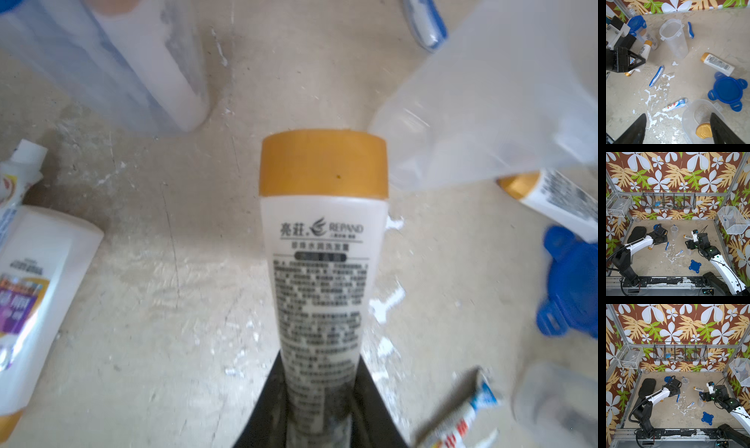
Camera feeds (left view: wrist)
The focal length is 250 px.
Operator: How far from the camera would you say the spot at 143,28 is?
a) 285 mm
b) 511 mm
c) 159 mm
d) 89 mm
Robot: d
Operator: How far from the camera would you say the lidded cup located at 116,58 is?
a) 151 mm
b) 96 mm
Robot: b
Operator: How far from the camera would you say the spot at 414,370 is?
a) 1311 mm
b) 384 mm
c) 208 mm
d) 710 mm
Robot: c
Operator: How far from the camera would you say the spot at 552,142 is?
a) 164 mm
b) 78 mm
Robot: b
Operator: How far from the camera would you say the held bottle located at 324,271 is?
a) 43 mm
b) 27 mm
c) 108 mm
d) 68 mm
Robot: d
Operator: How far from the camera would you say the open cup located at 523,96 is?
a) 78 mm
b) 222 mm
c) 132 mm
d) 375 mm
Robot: a
